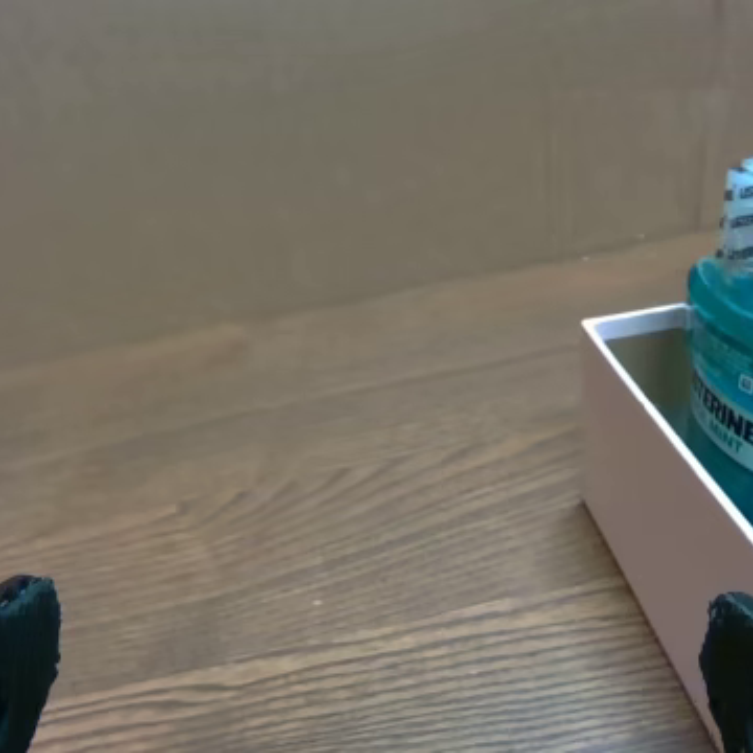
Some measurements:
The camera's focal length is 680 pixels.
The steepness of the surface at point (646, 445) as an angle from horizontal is 90 degrees.
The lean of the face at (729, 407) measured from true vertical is 1 degree.
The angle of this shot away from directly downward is 60 degrees.
